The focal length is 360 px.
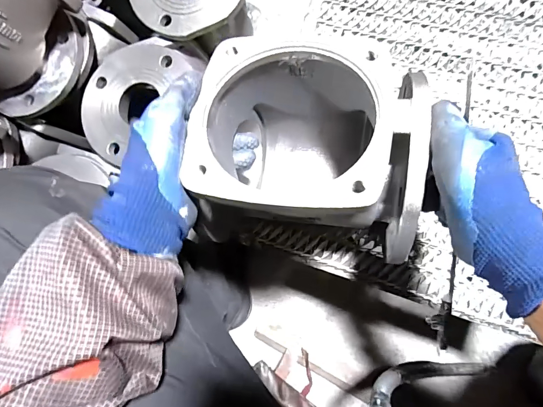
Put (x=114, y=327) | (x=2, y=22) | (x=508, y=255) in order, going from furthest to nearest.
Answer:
(x=2, y=22) > (x=114, y=327) > (x=508, y=255)

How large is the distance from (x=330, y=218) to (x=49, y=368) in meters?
0.230

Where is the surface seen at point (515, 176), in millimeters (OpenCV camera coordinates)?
(156, -17, 221)

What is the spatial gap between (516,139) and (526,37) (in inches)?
5.01

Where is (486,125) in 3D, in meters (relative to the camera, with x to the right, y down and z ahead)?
(0.264, -0.095, 0.424)

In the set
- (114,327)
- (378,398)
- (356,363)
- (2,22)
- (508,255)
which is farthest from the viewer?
(356,363)

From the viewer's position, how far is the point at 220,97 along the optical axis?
299 millimetres

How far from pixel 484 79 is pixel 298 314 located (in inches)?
18.44

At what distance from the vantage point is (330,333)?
64.0 centimetres

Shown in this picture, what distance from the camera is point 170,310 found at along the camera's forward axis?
26.4 centimetres

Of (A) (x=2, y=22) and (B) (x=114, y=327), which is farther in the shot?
(A) (x=2, y=22)

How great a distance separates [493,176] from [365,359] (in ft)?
1.608

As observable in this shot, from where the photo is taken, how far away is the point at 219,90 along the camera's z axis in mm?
295

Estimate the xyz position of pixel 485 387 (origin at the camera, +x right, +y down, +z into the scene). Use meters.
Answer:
(0.353, 0.303, 0.572)

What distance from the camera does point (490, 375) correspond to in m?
0.572

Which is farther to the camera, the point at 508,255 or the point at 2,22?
the point at 2,22

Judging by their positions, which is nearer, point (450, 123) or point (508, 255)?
point (508, 255)

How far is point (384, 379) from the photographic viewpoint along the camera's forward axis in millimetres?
441

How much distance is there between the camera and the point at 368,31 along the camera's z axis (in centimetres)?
46.4

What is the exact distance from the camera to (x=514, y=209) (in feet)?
0.700

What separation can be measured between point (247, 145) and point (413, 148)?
0.161 m

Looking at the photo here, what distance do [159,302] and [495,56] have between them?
46.9 centimetres

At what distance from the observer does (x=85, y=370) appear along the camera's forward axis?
0.227 meters
